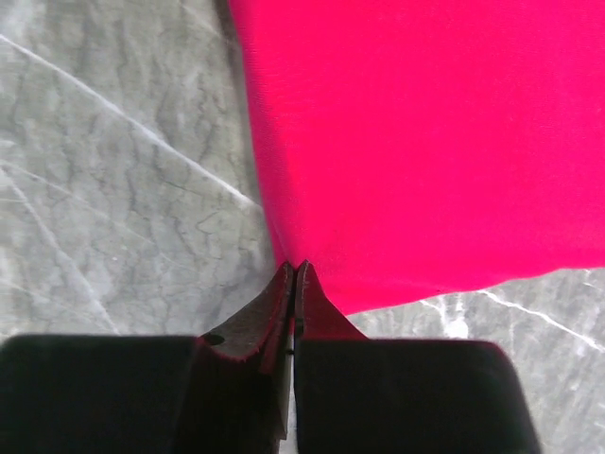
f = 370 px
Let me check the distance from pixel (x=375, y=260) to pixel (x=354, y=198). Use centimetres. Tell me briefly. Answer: About 3.2 cm, straight-line.
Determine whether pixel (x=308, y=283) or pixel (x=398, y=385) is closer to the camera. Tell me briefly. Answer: Pixel (x=398, y=385).
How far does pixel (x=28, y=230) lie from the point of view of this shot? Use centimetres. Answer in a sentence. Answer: I'd say 12.8 cm.
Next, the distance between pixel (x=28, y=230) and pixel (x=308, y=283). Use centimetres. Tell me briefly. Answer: Roughly 9.9 cm in a straight line.
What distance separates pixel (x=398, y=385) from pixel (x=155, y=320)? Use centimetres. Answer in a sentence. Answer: It's about 14.6 cm.
